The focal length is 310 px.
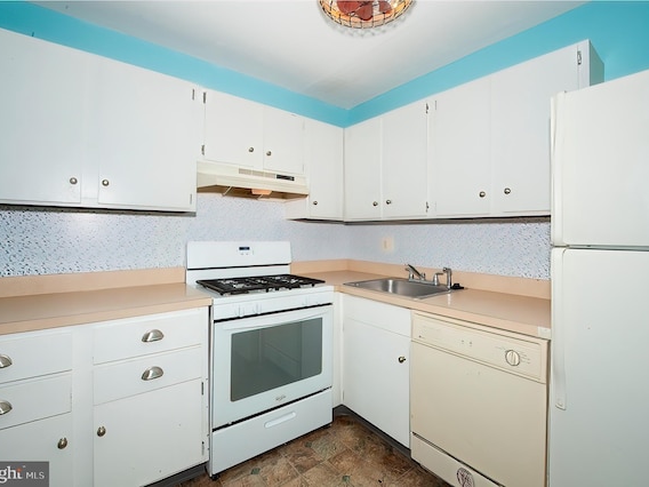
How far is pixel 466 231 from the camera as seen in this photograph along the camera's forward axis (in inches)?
84.6

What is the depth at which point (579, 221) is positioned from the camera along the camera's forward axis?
3.43ft

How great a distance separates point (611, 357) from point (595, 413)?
0.68 ft

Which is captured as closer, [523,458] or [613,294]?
[613,294]

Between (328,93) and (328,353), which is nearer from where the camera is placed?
(328,353)

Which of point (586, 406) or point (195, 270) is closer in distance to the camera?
point (586, 406)

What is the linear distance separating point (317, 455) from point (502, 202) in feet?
5.92

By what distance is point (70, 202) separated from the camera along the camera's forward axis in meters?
1.63

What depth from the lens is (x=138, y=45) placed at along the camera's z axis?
2.03 metres

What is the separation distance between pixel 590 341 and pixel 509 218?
1043 millimetres

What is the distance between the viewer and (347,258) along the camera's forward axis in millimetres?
3118

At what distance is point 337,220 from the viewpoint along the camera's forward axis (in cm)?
271

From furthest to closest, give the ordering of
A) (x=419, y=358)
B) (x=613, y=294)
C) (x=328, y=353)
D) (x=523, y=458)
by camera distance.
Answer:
(x=328, y=353) → (x=419, y=358) → (x=523, y=458) → (x=613, y=294)

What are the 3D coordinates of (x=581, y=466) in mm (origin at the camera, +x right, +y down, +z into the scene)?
(898, 781, 1059)

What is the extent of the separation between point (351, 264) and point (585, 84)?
7.05 ft

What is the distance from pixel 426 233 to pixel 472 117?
91 cm

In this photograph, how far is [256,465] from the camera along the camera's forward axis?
1792mm

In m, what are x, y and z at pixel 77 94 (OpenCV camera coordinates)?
(-1.24, -0.75, 1.62)

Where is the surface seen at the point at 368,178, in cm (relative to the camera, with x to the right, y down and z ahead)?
(35, -51, 247)

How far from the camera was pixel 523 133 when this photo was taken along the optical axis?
1.56 m

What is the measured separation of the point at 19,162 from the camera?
4.94 feet

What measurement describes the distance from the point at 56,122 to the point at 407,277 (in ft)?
7.70

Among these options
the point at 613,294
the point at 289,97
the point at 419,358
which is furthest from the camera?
the point at 289,97
